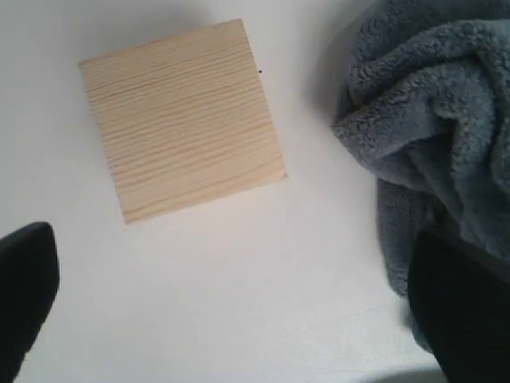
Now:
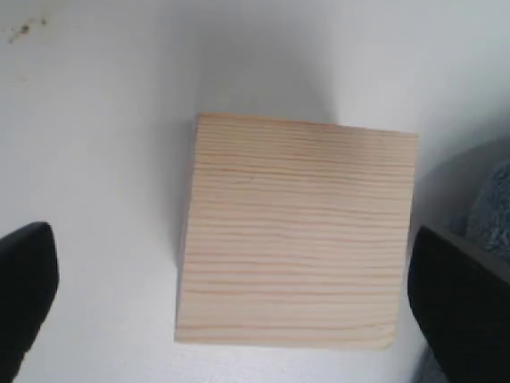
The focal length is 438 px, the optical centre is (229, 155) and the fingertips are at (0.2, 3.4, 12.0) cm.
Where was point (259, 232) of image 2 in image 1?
[154, 129]
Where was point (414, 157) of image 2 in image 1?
[245, 34]
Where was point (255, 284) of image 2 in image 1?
[165, 166]
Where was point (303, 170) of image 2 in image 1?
[168, 74]
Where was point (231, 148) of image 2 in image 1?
[110, 78]
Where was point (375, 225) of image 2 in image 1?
[237, 93]
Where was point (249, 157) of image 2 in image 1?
[125, 80]
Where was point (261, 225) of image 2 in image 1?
[154, 123]
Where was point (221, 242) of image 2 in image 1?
[129, 146]
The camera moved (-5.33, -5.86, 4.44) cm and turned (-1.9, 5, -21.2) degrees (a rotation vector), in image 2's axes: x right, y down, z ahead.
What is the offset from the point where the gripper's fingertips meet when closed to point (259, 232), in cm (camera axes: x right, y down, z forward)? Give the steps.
Same point in image 1: (154, 129)
Lens distortion: small
With the camera's turn undone = (154, 129) rotated by (1.9, -5, 21.2) degrees = (132, 81)
Parallax in y = 81 - 232 = -151 px
Pixels from centre = 81 - 155 = -74 px
Depth = (focal length × move down - pixels from centre × move ahead) / parallax = (438 × (-5.86) - (-74) × 4.44) / (-151) = (-2566.68 - (-328.56)) / (-151) = -2238.12 / (-151) = 14.8 cm
Right of the camera = (x - centre x) × depth / focal length = (259 - 229) × 14.8 / 438 = 1.0 cm
Down from the camera = (y - centre y) × depth / focal length = (232 - 155) × 14.8 / 438 = 2.6 cm
From the fingertips = (right, down, depth) - fingertips = (1.0, 2.6, 14.8) - (0.2, 3.4, 12.0) = (0.8, -0.8, 2.8) cm
If I closed now, would that point be between the fingertips? no
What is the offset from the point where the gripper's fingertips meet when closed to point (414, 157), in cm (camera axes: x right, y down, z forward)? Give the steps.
Same point in image 1: (245, 34)
Lens distortion: small
With the camera's turn undone = (245, 34) rotated by (1.9, -5, 21.2) degrees = (253, 26)
Parallax in x = 253 - 414 = -161 px
Pixels from centre = 253 - 229 = 24 px
Depth = (focal length × move right - pixels from centre × move ahead) / parallax = (438 × (-5.33) - 24 × 4.44) / (-161) = (-2334.54 - 106.56) / (-161) = -2441.1 / (-161) = 15.2 cm
Right of the camera = (x - centre x) × depth / focal length = (414 - 229) × 15.2 / 438 = 6.4 cm
Down from the camera = (y - centre y) × depth / focal length = (157 - 155) × 15.2 / 438 = 0.1 cm
From the fingertips = (right, down, depth) - fingertips = (6.4, 0.1, 15.2) - (0.2, 3.4, 12.0) = (6.2, -3.3, 3.2) cm
If I closed now, would that point be between the fingertips? no
